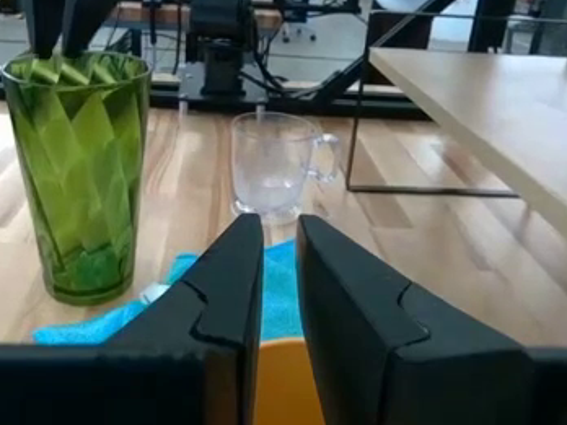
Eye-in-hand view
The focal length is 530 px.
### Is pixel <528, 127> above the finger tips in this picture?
Yes.

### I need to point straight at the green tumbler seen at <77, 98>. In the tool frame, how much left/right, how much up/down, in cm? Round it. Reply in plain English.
The in-plane displacement from the gripper axis to the green tumbler seen at <77, 98> amounts to 10 centimetres left and 2 centimetres down.

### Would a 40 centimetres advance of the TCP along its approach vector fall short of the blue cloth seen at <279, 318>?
No.

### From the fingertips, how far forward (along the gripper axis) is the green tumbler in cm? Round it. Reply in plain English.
The approach depth from the fingertips to the green tumbler is about 20 centimetres.

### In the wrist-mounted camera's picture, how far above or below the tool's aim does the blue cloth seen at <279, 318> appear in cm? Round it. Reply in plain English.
The TCP, moving up or down in the tool frame to center on the blue cloth seen at <279, 318>, needs to go 16 centimetres down.

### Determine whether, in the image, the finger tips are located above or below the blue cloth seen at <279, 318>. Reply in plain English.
In the image, the finger tips are above the blue cloth seen at <279, 318>.

